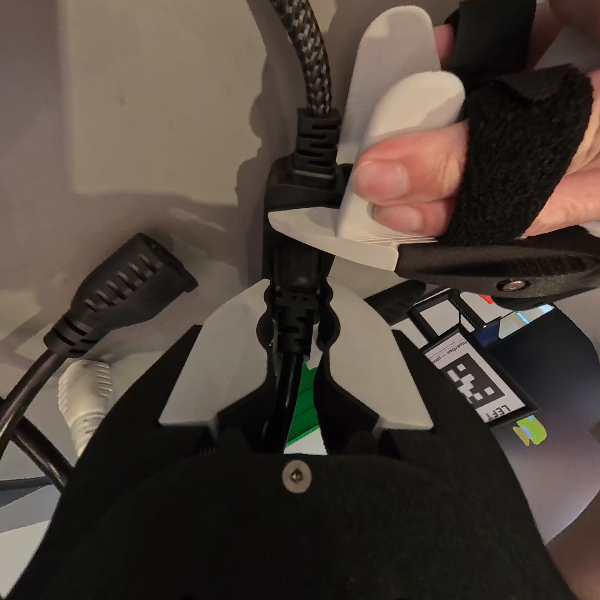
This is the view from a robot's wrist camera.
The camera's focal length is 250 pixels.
<question>quick q: the surface at (471,45) under 140mm from the cam? Yes or no?</question>
<answer>Yes</answer>
<question>How far is the surface at (97,44) from me, looking through this camera? I need it in mm.</question>
<answer>69mm</answer>
<question>I want to know how far the surface at (305,506) is from the camera. I need it in mm.</question>
<answer>45mm</answer>
